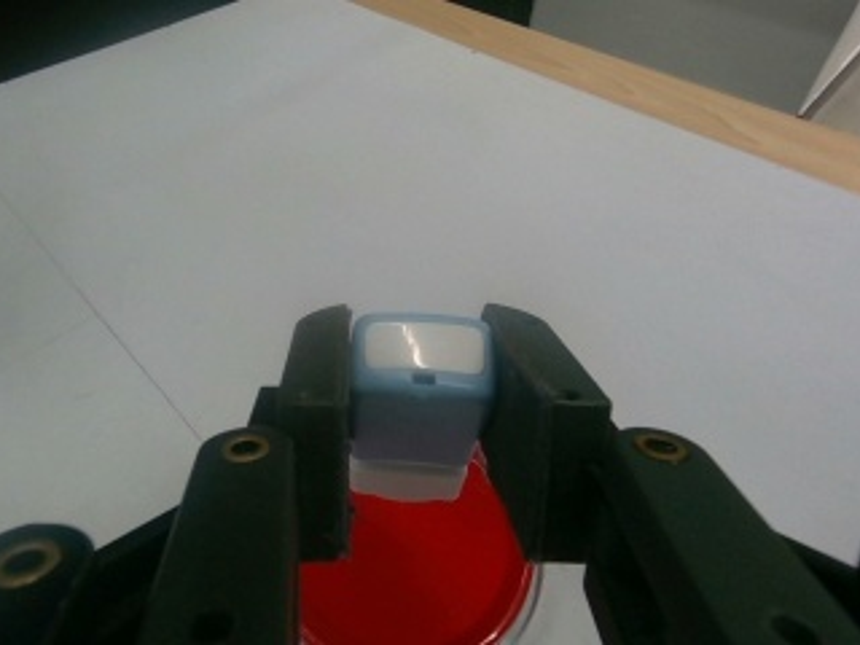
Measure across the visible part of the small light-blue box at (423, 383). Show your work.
Physical span ≈ 2.5 cm
Edges: (423, 315), (423, 463)
Span in pixels = 463 - 315 = 148 px
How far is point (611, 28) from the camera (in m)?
1.49
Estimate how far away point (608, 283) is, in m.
0.24
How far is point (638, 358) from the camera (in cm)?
21.6
